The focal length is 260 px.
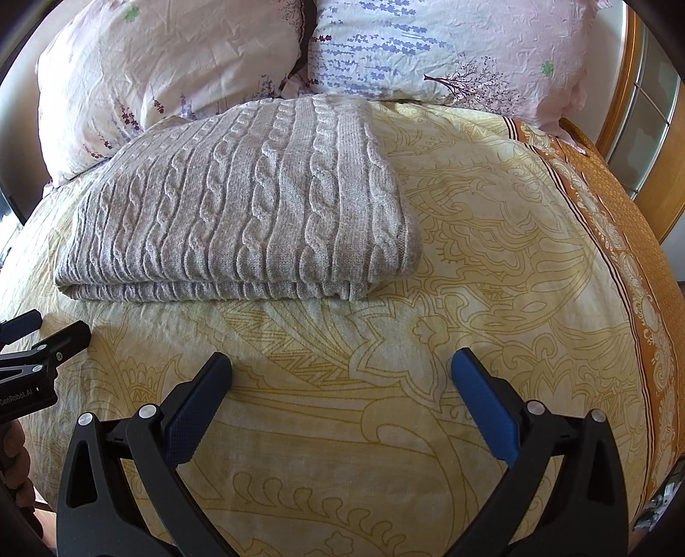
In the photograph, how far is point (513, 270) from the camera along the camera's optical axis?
12.9cm

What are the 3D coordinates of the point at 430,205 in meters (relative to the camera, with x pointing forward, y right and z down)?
(0.159, 0.056, -0.047)

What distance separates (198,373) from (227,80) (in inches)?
11.68

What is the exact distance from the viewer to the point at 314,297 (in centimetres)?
11.9

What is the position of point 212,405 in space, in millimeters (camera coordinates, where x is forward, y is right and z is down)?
(78, -46, 45)

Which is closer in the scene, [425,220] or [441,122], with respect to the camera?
[425,220]

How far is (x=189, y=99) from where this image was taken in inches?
8.51

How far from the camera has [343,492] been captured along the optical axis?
0.235 ft

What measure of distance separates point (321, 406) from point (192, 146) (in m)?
0.145

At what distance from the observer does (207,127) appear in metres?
0.138

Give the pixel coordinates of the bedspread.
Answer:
(633, 266)

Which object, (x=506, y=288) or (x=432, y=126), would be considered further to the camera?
(x=432, y=126)

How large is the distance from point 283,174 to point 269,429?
4.04 inches

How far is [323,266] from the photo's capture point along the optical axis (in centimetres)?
9.2

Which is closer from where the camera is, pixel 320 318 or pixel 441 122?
pixel 320 318

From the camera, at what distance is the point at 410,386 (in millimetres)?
96

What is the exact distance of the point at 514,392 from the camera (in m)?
0.068

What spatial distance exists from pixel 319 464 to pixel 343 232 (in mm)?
85
